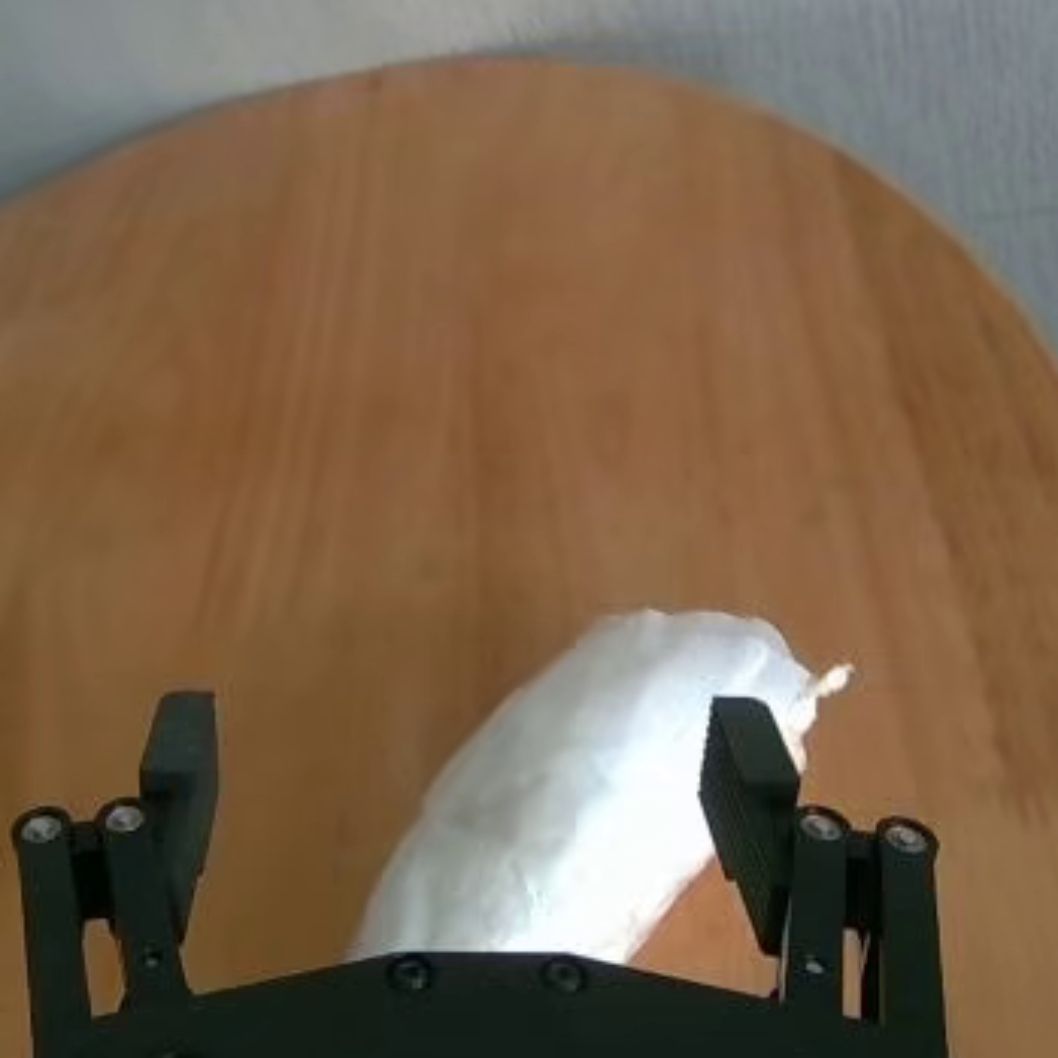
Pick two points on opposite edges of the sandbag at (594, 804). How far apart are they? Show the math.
True size ≈ 4.7 cm
Opposite edges: (493, 713), (685, 886)
Size in the image = √((685 − 493)² + (886 − 713)²) = 258 px
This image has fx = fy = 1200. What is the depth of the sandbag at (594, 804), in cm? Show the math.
Depth = focal length × true size / size in the image = 1200 × 4.7 / 258 = 21.9 cm
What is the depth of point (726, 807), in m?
0.15
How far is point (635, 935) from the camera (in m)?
0.21
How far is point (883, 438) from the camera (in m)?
0.28
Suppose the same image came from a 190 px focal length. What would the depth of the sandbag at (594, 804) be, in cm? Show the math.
Depth = focal length × true size / size in the image = 190 × 4.7 / 258 = 3.5 cm
